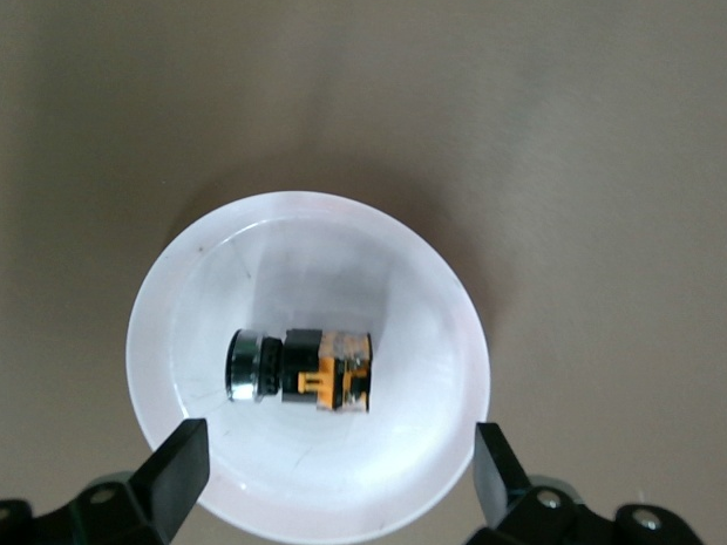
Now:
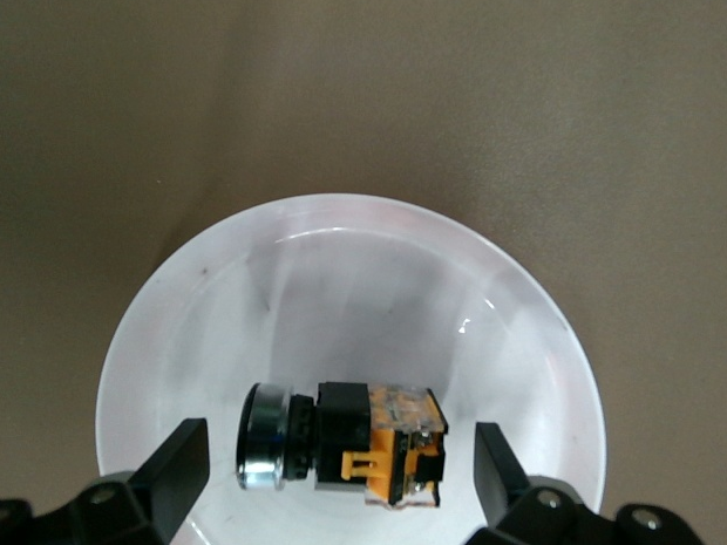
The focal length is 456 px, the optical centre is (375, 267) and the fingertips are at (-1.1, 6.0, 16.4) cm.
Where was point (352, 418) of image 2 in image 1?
[306, 351]
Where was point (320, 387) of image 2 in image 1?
[287, 333]
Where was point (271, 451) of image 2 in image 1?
[249, 376]
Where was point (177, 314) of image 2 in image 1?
[181, 281]
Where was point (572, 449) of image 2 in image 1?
[471, 374]
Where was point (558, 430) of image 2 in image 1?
[462, 359]
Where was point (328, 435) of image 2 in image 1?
[289, 363]
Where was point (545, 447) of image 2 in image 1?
[453, 372]
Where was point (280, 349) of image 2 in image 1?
[258, 305]
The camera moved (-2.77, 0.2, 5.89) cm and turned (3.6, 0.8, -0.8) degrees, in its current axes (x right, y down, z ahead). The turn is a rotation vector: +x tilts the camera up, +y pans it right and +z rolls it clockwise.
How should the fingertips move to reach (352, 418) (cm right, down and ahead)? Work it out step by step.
Match in image 1: (306, 351)
Lens distortion: small
Corrected for the turn = (306, 351) rotated by (-3.6, -0.8, 0.8) degrees = (297, 380)
Shift in x = 297 − 352 = -55 px
Pixels from centre = 297 − 375 = -78 px
Depth = (focal length × move right − pixels from centre × move ahead) / shift = (456 × (-2.77) − (-78) × 5.89) / (-55) = (-1263.12 − (-459.42)) / (-55) = -803.7 / (-55) = 14.6 cm
Right of the camera = (x − centre x) × depth / focal length = (352 − 375) × 14.6 / 456 = -0.7 cm
Down from the camera = (y − centre y) × depth / focal length = (418 − 267) × 14.6 / 456 = 4.8 cm
Offset = (right, down, depth) − fingertips = (-0.7, 4.8, 14.6) − (-1.1, 6.0, 16.4) = (0.4, -1.2, -1.8) cm
If I closed now, would that point be between the fingertips? maybe
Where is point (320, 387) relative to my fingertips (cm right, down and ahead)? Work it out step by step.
Match in image 1: (287, 333)
Lens distortion: small
Corrected for the turn = (287, 333) rotated by (-3.6, -0.8, 0.8) degrees = (278, 361)
Shift in x = 278 − 320 = -42 px
Pixels from centre = 278 − 375 = -97 px
Depth = (focal length × move right − pixels from centre × move ahead) / shift = (456 × (-2.77) − (-97) × 5.89) / (-42) = (-1263.12 − (-571.33)) / (-42) = -691.79 / (-42) = 16.5 cm
Right of the camera = (x − centre x) × depth / focal length = (320 − 375) × 16.5 / 456 = -2.0 cm
Down from the camera = (y − centre y) × depth / focal length = (387 − 267) × 16.5 / 456 = 4.3 cm
Offset = (right, down, depth) − fingertips = (-2.0, 4.3, 16.5) − (-1.1, 6.0, 16.4) = (-0.9, -1.7, 0.1) cm
If I closed now, would that point be between the fingertips? maybe
